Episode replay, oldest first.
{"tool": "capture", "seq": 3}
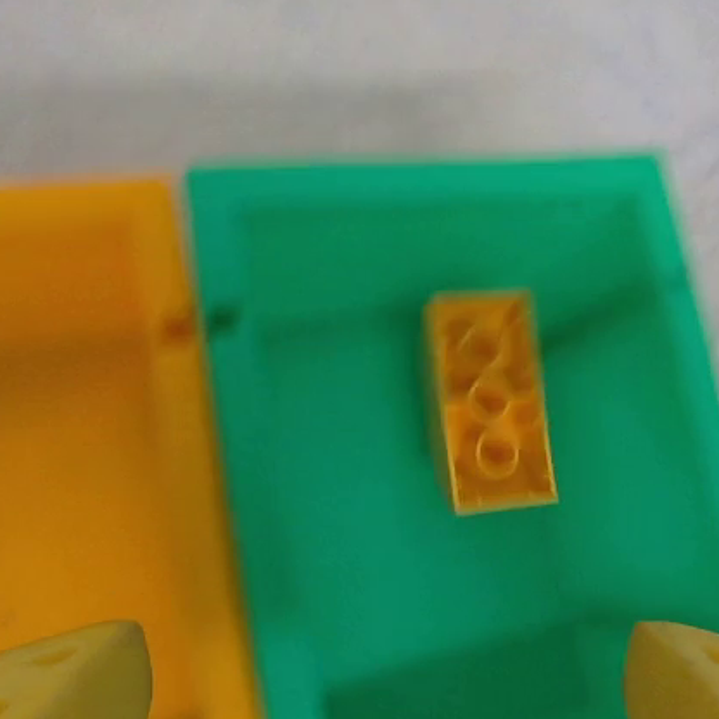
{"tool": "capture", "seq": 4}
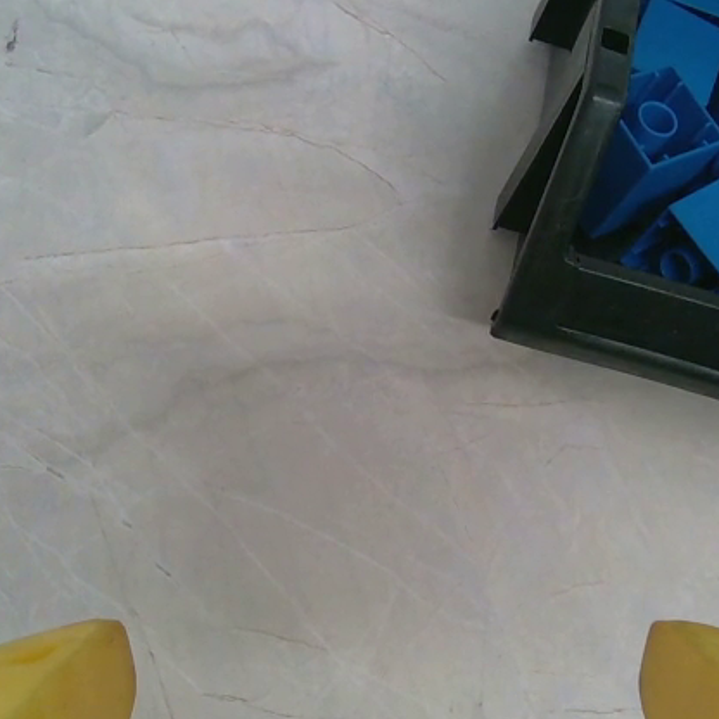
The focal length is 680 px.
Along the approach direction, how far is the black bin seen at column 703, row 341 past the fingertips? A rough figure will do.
about 106 millimeters
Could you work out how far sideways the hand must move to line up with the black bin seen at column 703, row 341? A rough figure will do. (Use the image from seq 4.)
88 millimeters to the right
